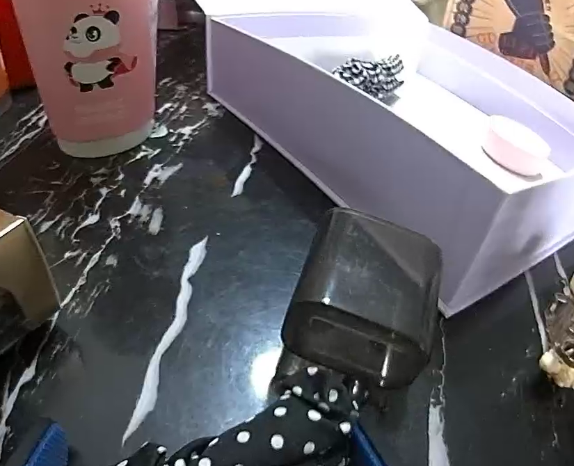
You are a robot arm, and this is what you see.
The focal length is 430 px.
Order the pink panda cup located at 96,41 and the dark translucent case located at 367,305 by distance to the camera: which is closest? -> dark translucent case
At what distance from the camera does the open lavender gift box located at 388,166 appear, in cm? A rough figure will do. Digits only. -> 17
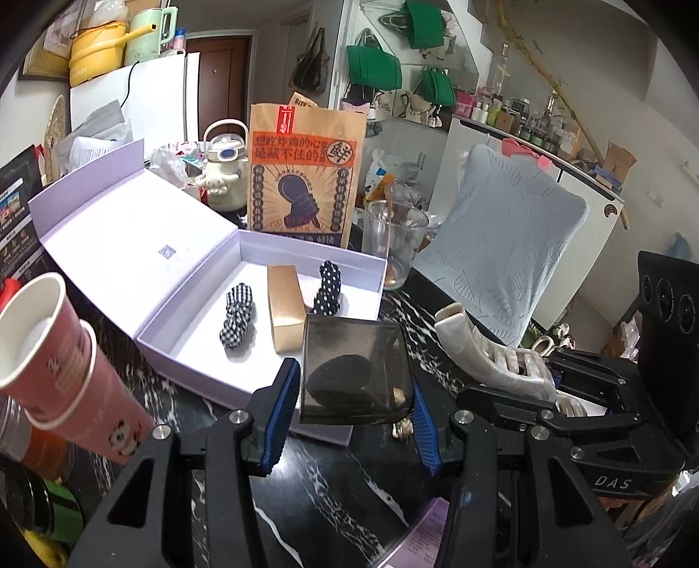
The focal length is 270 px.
Order the gold carton located at 286,315 and the black marble table located at 341,494 by distance to the camera: which is closest? -> black marble table
At what distance from the camera does the polka-dot scrunchie located at 328,289 appear, in cm? A rough figure will do. Digits only. -> 30
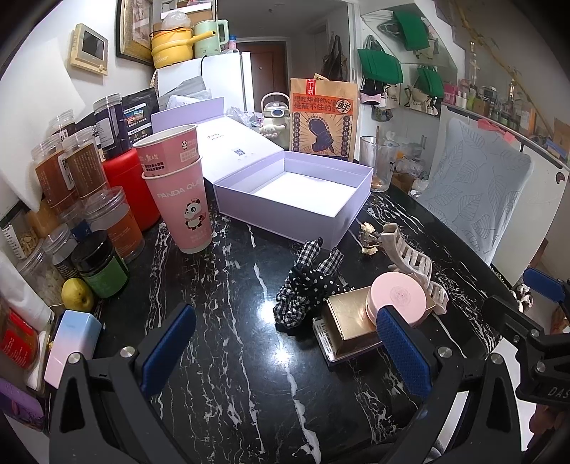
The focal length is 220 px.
Order the open lavender gift box located at 296,195 and the pink round compact located at 397,298 by distance to the camera: which is closest? -> pink round compact
At what distance from the camera does the gold box located at 347,319 appear, in cm? A rough figure will do. Digits only. -> 16
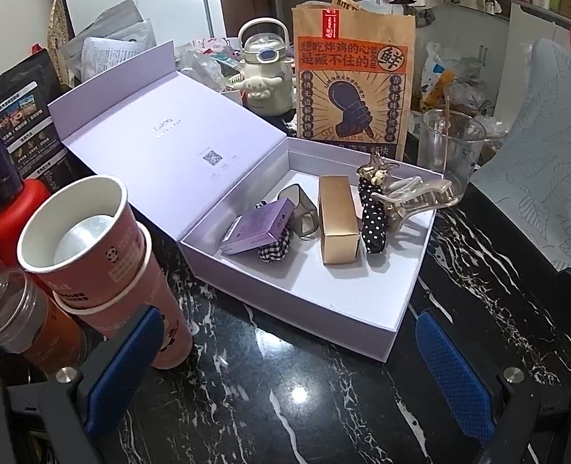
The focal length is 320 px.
Order the black marble table located at 289,435 and the gold carton located at 339,219 by distance to the camera: which is closest? -> black marble table
At what distance from the camera does the checked scrunchie located at 273,248 appear, in cm? A rough figure will do. Digits only. -> 32
